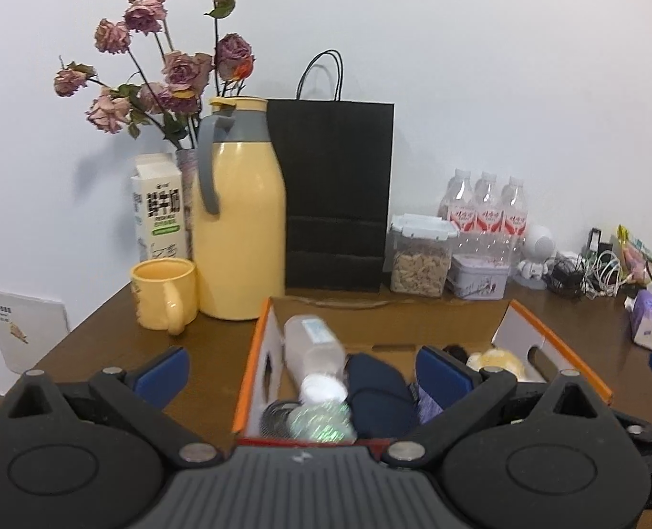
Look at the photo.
The distance of the yellow mug at pixel x=165, y=295 from the yellow thermos jug at pixel x=239, y=228 is about 13 centimeters.
Along the camera's viewing axis, the milk carton at pixel x=158, y=209 is 53 centimeters out.
The scene depth at the yellow mug at pixel x=165, y=295 is 41 centimeters.
Taking depth into account, the milk carton at pixel x=158, y=209 and the white cap at pixel x=323, y=390 are 41 centimeters apart.
In this image, the depth of the black paper bag at pixel x=337, y=195 is roughly 59 centimeters.
